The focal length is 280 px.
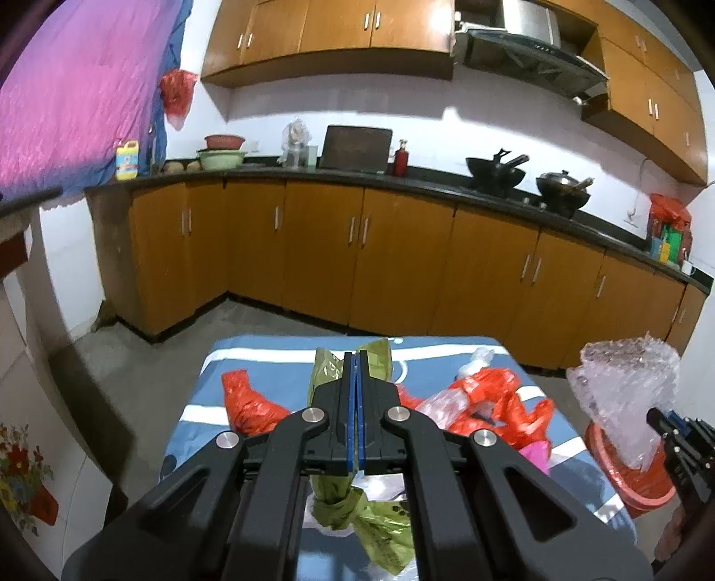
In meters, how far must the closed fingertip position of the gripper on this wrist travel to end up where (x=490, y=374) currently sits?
0.273

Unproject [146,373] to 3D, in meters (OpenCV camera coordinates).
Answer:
(-0.934, 0.368, 0.914)

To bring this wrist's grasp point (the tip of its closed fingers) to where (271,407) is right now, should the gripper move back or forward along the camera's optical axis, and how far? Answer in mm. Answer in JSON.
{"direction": "forward", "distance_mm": 138}

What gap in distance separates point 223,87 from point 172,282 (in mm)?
1585

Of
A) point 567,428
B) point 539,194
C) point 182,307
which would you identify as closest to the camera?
point 567,428

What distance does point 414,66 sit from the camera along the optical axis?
3.738 feet

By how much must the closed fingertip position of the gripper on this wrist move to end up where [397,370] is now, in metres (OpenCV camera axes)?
(0.065, 0.096, 0.304)

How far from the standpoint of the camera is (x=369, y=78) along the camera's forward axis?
136.4 cm

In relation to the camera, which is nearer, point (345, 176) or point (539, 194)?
point (345, 176)

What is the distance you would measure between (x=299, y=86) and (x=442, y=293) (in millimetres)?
1652

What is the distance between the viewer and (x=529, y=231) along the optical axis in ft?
3.130

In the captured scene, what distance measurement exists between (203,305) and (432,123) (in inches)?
67.56

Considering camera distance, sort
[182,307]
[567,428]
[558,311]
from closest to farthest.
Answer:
[567,428], [558,311], [182,307]

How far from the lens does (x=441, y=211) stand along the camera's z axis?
3.409ft

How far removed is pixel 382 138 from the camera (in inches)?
57.68

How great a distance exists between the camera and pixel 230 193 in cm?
128.4

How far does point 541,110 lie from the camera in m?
1.121

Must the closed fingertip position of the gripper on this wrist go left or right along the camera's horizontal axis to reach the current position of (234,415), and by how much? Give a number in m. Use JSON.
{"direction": "left", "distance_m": 0.135}

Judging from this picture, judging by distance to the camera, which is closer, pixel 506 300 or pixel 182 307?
pixel 506 300

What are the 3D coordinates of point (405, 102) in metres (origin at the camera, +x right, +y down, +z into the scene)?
(0.290, -1.139, 1.371)

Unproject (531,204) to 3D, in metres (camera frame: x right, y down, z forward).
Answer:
(0.817, -0.408, 1.067)

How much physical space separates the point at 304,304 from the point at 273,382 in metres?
1.034

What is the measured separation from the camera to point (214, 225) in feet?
4.212

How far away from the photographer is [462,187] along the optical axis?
4.736 feet

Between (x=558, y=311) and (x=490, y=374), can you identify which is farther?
(x=558, y=311)

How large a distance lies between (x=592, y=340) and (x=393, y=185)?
1.251 m

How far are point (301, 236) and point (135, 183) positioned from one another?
2.639 ft
